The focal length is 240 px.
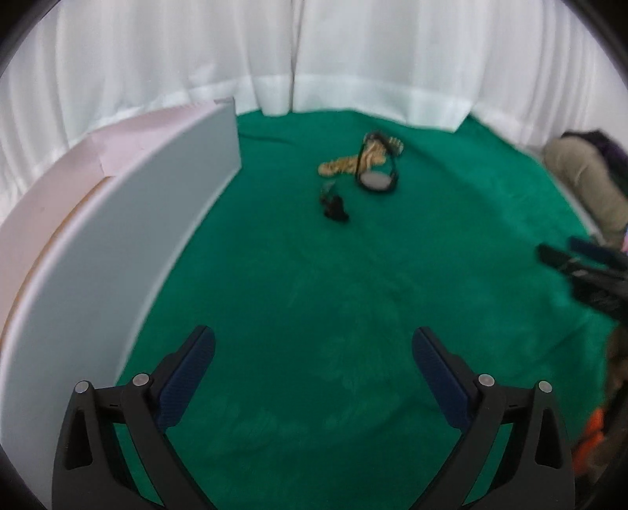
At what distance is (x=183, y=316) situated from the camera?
0.158 metres

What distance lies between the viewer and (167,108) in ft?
0.729

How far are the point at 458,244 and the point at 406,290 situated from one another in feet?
0.294

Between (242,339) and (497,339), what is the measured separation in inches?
7.78

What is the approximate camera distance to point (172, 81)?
362mm

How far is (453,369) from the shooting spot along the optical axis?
0.227 feet

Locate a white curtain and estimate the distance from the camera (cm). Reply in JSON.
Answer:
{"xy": [314, 51], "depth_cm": 35.2}

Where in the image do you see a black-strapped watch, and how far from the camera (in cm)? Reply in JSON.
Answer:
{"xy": [377, 179], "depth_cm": 26.8}

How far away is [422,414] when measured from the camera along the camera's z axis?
0.382 ft

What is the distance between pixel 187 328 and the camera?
0.153 m

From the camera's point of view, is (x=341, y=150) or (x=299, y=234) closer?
(x=299, y=234)

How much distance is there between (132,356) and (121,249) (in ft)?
0.259

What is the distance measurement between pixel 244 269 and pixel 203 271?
36 mm

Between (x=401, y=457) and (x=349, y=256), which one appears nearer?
(x=401, y=457)

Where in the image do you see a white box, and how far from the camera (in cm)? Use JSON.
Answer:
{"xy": [118, 243], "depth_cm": 11.9}

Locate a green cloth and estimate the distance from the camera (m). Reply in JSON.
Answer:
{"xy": [314, 314], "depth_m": 0.165}

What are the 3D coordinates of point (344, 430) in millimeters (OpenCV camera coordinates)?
(18, 100, 114)

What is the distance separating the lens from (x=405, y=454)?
10.0cm

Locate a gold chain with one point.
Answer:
(345, 163)

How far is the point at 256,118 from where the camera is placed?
1.400 feet

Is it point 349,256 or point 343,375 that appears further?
point 349,256

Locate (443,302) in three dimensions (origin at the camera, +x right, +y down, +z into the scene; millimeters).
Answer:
(104, 35, 170)
